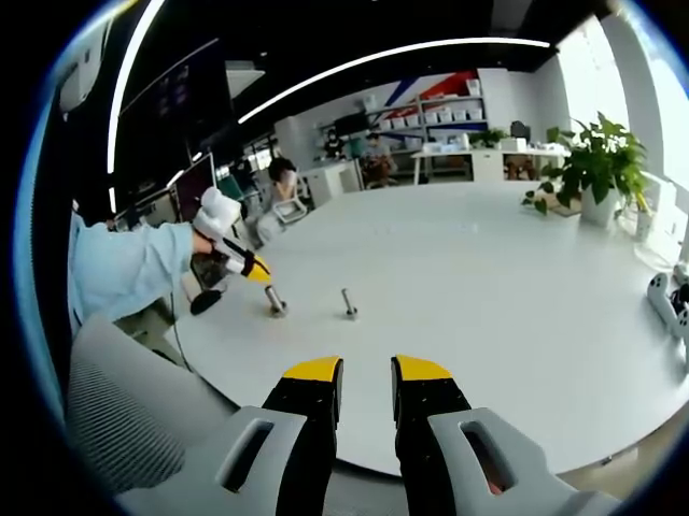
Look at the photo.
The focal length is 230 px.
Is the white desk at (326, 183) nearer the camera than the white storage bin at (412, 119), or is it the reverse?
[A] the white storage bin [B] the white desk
[B]
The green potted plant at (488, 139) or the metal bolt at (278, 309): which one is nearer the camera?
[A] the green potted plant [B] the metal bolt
[B]
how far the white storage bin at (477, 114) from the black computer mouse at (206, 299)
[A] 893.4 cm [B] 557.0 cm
[B]
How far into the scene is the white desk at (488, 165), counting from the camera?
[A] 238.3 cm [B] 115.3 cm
[A]
